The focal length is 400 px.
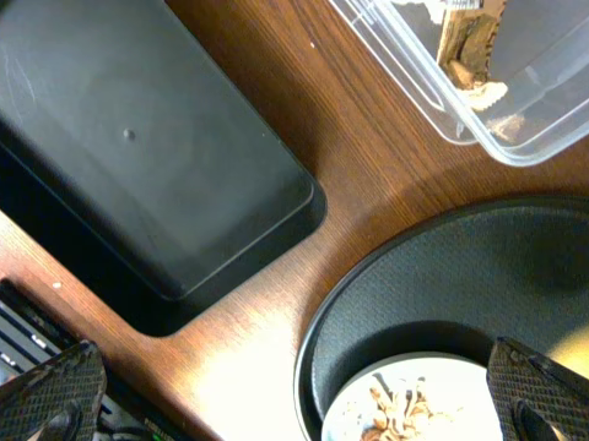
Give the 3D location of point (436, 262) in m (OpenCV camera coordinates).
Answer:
(0.115, 0.034, 0.321)

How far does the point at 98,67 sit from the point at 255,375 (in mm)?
292

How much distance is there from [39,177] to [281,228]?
7.71 inches

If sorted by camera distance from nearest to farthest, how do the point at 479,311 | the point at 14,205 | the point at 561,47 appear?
1. the point at 561,47
2. the point at 14,205
3. the point at 479,311

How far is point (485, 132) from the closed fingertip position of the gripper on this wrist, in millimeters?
149

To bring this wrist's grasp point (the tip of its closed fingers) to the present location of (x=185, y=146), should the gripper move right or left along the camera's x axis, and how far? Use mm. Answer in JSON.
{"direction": "left", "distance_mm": 81}

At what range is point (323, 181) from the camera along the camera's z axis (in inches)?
12.03

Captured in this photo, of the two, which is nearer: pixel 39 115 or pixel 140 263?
pixel 39 115

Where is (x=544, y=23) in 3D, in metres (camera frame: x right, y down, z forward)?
(0.163, -0.128, 0.256)

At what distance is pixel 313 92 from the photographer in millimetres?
283

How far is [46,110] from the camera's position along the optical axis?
0.969 feet

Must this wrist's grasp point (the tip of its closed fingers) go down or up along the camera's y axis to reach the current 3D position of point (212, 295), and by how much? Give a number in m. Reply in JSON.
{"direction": "down", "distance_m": 0.030}

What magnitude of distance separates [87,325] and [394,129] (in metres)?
0.319

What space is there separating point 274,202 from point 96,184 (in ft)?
0.464

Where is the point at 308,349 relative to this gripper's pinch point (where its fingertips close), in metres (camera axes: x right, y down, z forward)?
(0.013, 0.083, 0.262)

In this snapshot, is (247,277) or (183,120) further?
(247,277)

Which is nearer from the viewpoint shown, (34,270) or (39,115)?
(39,115)

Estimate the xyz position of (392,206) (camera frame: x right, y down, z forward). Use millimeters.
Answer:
(76, -11, 309)

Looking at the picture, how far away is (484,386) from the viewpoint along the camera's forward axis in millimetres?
355

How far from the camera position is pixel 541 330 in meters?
0.339

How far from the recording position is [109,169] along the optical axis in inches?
12.17

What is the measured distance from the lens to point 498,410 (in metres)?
0.091

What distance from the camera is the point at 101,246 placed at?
330 millimetres

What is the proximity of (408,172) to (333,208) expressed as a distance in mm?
63

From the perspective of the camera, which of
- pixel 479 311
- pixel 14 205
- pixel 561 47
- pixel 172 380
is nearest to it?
pixel 561 47

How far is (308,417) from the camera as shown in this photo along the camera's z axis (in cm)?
37.9

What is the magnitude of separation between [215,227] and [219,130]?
0.078 meters
